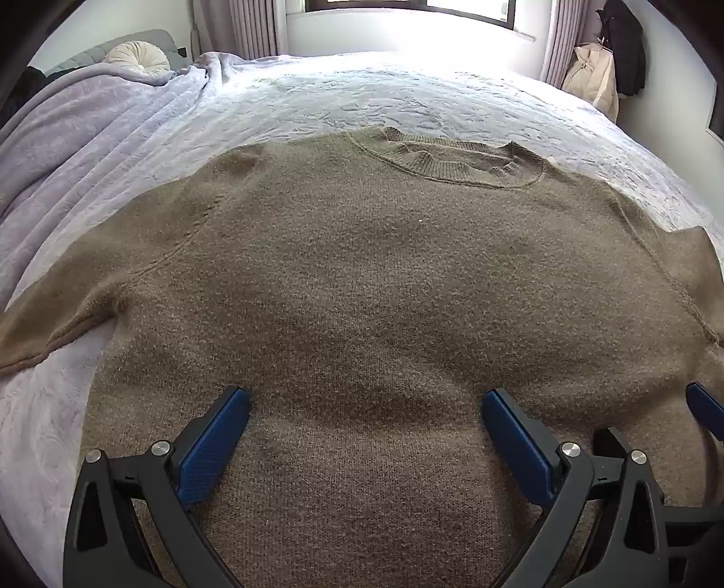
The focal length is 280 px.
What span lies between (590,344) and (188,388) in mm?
177

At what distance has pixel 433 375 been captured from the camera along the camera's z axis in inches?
3.92

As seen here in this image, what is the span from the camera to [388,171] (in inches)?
6.70

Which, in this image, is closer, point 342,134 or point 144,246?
point 144,246

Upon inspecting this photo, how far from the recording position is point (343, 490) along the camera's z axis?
3.08 inches

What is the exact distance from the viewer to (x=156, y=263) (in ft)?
0.400

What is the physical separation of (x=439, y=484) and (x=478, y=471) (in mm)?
15

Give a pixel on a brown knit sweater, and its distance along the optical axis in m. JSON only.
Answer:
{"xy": [362, 272], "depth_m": 0.123}

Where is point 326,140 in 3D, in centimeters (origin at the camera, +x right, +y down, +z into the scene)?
(-3.0, -13.2, 19.1)

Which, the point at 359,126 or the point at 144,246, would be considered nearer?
the point at 144,246

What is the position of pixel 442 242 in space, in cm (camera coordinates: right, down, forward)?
(3.9, -3.3, 13.2)

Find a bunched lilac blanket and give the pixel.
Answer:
(90, 131)

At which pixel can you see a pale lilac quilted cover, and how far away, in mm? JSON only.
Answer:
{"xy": [407, 100], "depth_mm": 294}

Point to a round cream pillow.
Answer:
(136,57)

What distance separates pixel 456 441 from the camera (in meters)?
0.087

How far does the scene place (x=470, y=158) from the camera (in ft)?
0.625

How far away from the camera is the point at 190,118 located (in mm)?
358

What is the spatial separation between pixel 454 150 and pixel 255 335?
0.203 metres

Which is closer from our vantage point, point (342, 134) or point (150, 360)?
point (150, 360)

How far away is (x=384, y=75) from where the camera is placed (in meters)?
0.433

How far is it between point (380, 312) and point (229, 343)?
63 millimetres
